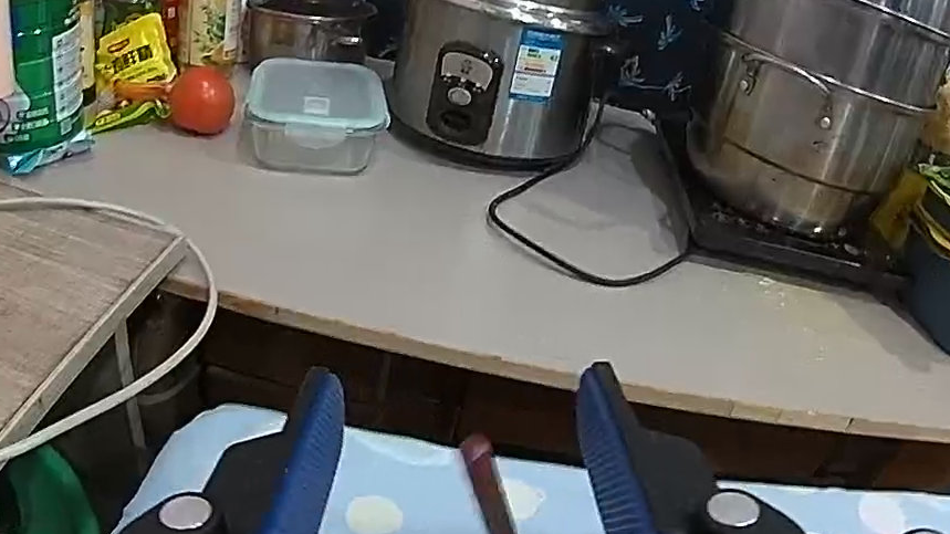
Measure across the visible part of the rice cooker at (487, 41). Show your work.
True span ≈ 24.1 cm
Edges: (404, 29), (615, 61)
Span in pixels = √((615 - 404)² + (61 - 29)²) = 213 px
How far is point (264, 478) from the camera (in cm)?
8.6
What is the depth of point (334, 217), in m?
0.627
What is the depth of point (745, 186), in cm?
67.7
